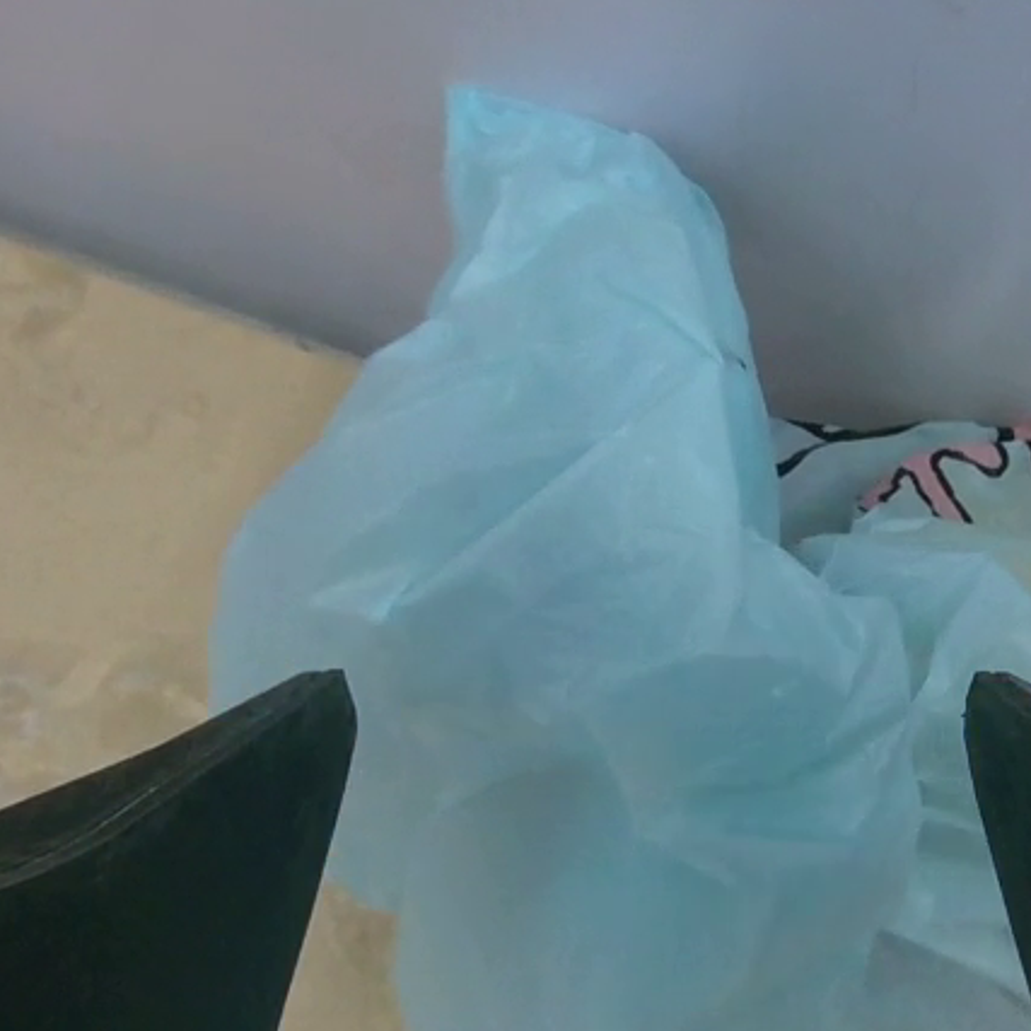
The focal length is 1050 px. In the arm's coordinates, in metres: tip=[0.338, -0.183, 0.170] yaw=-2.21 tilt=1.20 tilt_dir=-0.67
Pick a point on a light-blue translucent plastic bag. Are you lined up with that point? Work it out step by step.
Light-blue translucent plastic bag: pixel (662, 836)
Spot straight below the gripper: (656, 713)
Offset right in the picture: about 0.001 m
Offset up in the picture: about -0.017 m
Picture right, in the arm's axes = (cos(yaw), sin(yaw)) = (cos(-2.21), sin(-2.21)) = (-0.597, -0.803)
Picture up, in the arm's axes = (-sin(yaw), cos(yaw)) = (0.803, -0.597)
Move = offset right * picture right + offset up * picture up = 0.001 * (-0.597, -0.803) + (-0.017) * (0.803, -0.597) = (-0.014, 0.009) m
New position = tip + move = (0.338, -0.183) + (-0.014, 0.009) = (0.324, -0.174) m
Length of the move = sqrt((-0.014)^2 + 0.009^2) = 0.017 m
Lined up (within 0.02 m)? 0.017 < 0.02, so yes
